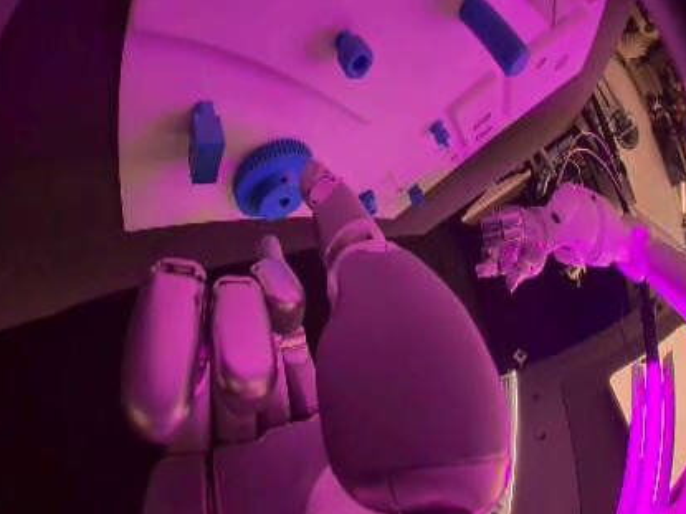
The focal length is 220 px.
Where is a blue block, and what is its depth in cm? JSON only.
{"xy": [207, 141], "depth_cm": 7.3}
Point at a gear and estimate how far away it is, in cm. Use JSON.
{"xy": [273, 179], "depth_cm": 12.9}
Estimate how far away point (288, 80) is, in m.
0.089
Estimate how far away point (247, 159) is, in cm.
12.2
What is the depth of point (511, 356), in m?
2.079
